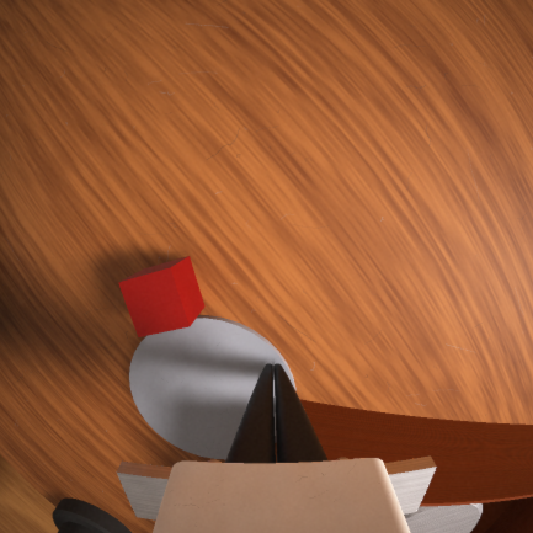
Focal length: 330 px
Check whether the bin near (478, 478) lies right of the TCP. Return a boolean.
Answer:
True
how far is the coaster near (201, 382) away from the gripper tips
Answer:
Around 41 millimetres
Say whether the block near (163, 297) is left of the gripper. Return a boolean.
Answer:
True
Teleop question: on the wrist feed, do I drive up or down to aim at the bin near (478, 478)?
Answer:
Down
sideways offset the surface at (149, 47) vs gripper
Answer:
62 millimetres to the left
